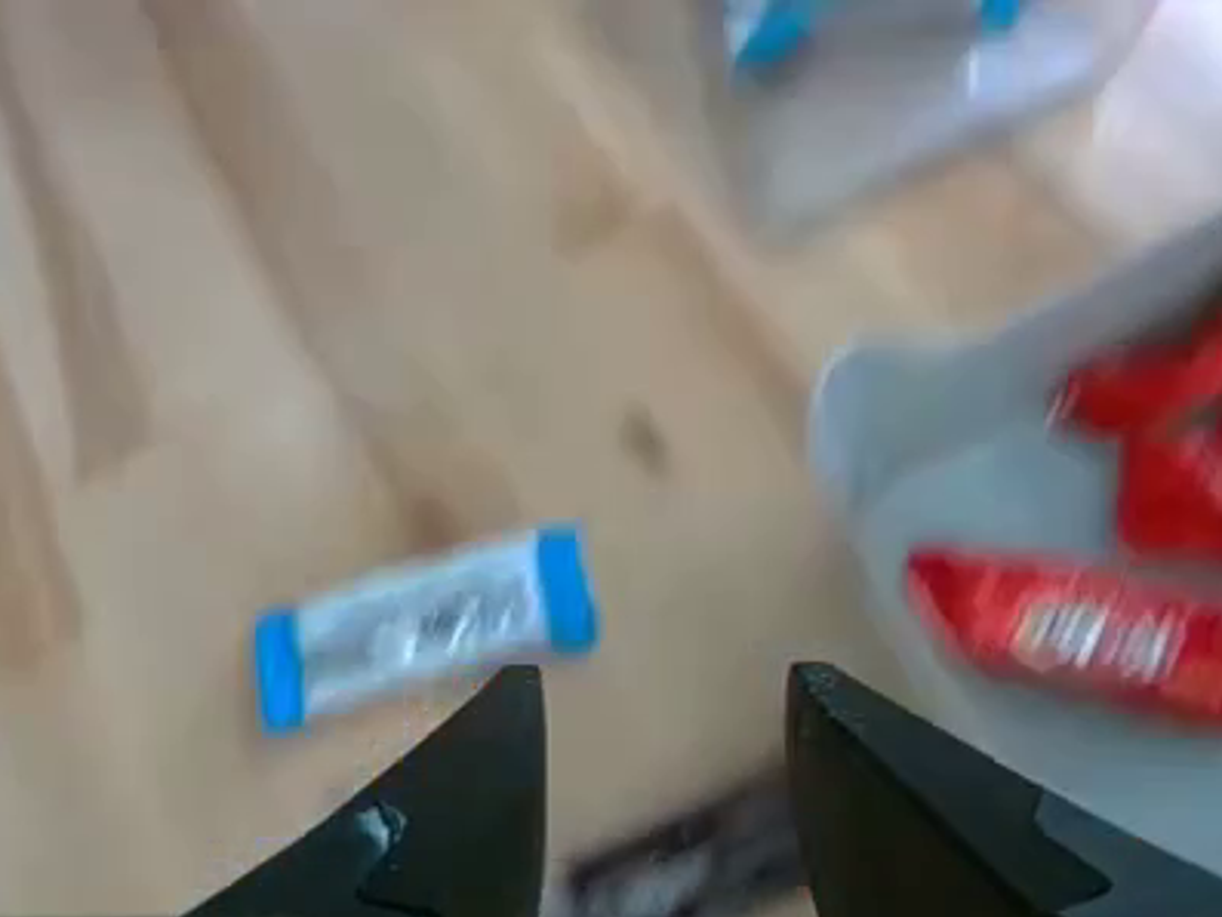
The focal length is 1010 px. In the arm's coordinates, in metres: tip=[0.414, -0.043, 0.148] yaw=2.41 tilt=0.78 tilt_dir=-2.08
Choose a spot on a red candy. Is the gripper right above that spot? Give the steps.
Red candy: pixel (1063, 626)
Going straight down, the gripper lands at: (770, 854)
Gap right in the picture ≈ 0.071 m
Gap up in the picture ≈ 0.049 m
Picture right, in the arm's axes = (cos(yaw), sin(yaw)) = (cos(2.41), sin(2.41)) = (-0.744, 0.668)
Picture up, in the arm's axes = (-sin(yaw), cos(yaw)) = (-0.668, -0.744)
Move = gap right × picture right + gap up × picture up = 0.071 × (-0.744, 0.668) + 0.049 × (-0.668, -0.744) = (-0.086, 0.011) m
New position = tip + move = (0.414, -0.043) + (-0.086, 0.011) = (0.328, -0.032) m
Length of the move = √((-0.086)² + 0.011²) = 0.087 m
Lined up (within 0.02 m)? 0.087 ≥ 0.02, so no
